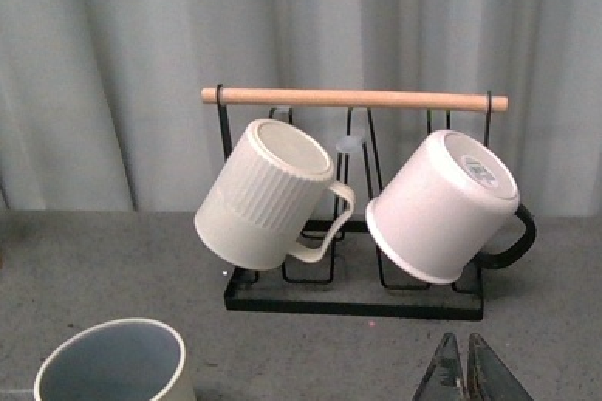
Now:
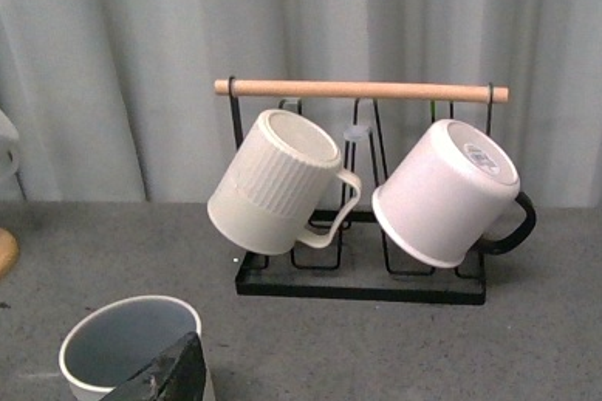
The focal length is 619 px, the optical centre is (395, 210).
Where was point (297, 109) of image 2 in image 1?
[288, 117]
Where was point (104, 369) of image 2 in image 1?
[82, 399]
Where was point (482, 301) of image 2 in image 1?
[479, 316]
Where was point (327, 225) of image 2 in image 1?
[320, 236]
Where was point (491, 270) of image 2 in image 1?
[489, 283]
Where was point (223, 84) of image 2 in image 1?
[211, 92]
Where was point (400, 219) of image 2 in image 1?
[394, 235]
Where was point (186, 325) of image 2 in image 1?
[169, 350]
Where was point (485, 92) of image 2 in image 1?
[483, 101]
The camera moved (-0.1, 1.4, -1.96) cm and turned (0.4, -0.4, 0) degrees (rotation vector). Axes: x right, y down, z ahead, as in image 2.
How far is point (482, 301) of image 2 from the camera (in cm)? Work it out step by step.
Match in image 1: (479, 316)
Lens distortion: small
Corrected for the turn = (479, 316) rotated by (-0.4, 0.4, 0) degrees = (484, 321)
Shift in y = 321 - 301 = 20 px
Pixels from centre = 321 - 210 = 111 px
Depth = (focal length * move down - pixels from centre * move ahead) / shift = (619 * 1.4 - 111 * (-1.96)) / 20 = (866.6 - (-217.56)) / 20 = 1084.16 / 20 = 54.2 cm
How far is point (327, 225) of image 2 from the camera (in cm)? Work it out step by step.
Match in image 1: (320, 236)
Lens distortion: small
Corrected for the turn = (320, 236) rotated by (-0.4, 0.4, 0) degrees = (324, 240)
Shift in y = 240 - 225 = 15 px
Pixels from centre = 240 - 210 = 30 px
Depth = (focal length * move down - pixels from centre * move ahead) / shift = (619 * 1.4 - 30 * (-1.96)) / 15 = (866.6 - (-58.8)) / 15 = 925.4 / 15 = 61.7 cm
